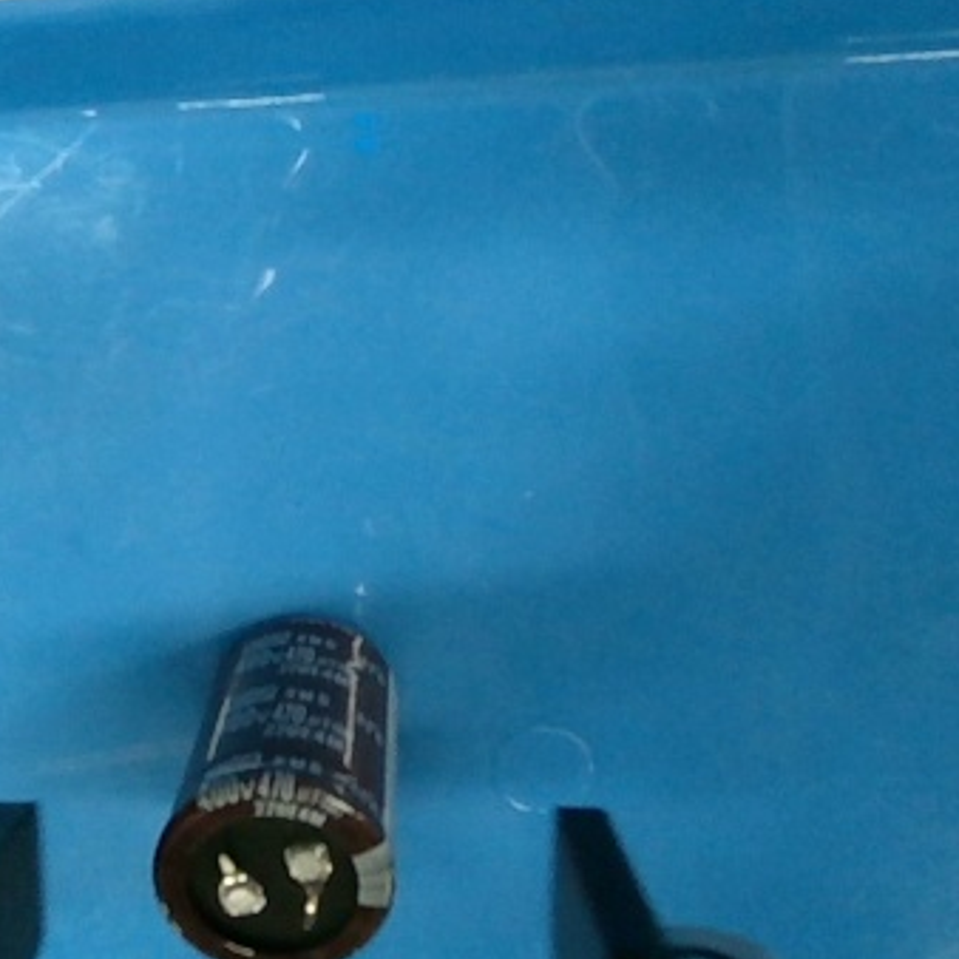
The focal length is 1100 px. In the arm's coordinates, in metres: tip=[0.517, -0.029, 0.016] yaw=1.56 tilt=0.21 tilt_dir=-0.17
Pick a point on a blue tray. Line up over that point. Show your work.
Blue tray: at (668, 273)
Going straight down, the gripper lands at: (306, 801)
Offset right in the image ≈ 0.054 m
Offset up in the image ≈ 0.088 m
Image right, in the arm's axes = (cos(yaw), sin(yaw)) = (cos(1.56), sin(1.56)) = (0.011, 1.000)
Image up, in the arm's axes = (-sin(yaw), cos(yaw)) = (-1.000, 0.011)
Move = offset right × image right + offset up × image up = 0.054 × (0.011, 1.000) + 0.088 × (-1.000, 0.011) = (-0.087, 0.055) m
Goal = tip + move = (0.517, -0.029) + (-0.087, 0.055) = (0.430, 0.026) m
Distance to move = √((-0.087)² + 0.055²) = 0.103 m
Lined up to begin with (within 0.02 m)? 0.103 ≥ 0.02, so no
